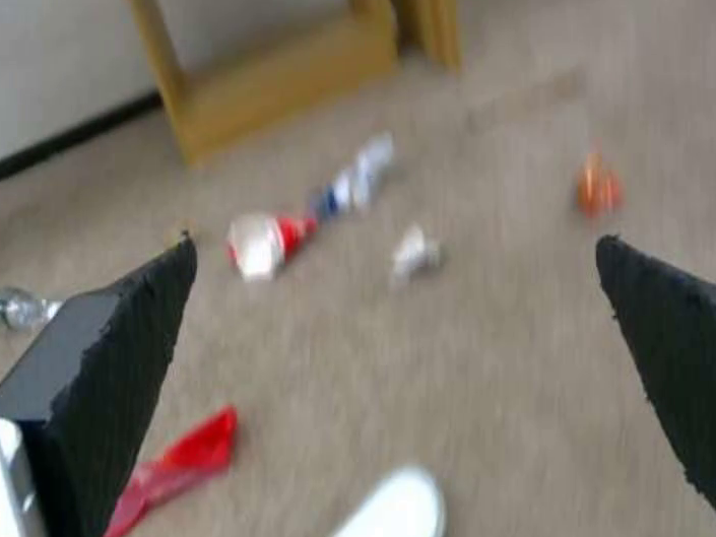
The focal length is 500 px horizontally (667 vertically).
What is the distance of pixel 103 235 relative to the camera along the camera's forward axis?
43.47 inches

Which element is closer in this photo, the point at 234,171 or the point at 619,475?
the point at 619,475

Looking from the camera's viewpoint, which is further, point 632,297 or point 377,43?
point 377,43

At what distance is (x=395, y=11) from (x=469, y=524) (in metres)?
1.189

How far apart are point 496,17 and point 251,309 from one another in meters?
0.977

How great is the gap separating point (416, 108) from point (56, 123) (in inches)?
46.77

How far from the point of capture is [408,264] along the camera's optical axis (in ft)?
2.394

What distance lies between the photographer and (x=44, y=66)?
1.473 metres

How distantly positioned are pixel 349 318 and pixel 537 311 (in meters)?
0.261

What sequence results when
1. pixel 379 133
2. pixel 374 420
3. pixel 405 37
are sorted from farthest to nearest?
pixel 405 37, pixel 379 133, pixel 374 420

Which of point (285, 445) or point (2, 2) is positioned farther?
point (2, 2)

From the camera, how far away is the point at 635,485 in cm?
46.2

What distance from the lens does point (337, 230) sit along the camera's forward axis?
863 mm

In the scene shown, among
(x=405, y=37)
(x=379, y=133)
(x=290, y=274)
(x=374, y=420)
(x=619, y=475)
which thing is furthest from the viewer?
(x=405, y=37)

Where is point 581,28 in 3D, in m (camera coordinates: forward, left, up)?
(1.146, -0.538, 0.433)

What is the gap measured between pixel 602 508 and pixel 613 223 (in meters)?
0.353

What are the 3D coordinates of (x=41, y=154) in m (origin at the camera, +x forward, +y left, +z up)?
(1.547, 1.023, 0.276)

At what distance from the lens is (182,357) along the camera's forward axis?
75.8 centimetres

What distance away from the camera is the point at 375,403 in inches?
23.72

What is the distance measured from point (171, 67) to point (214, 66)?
157 mm

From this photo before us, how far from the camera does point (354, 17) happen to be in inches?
54.11

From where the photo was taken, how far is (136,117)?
1.593 m

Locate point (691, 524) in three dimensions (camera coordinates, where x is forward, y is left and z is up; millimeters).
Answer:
(429, -298, -172)
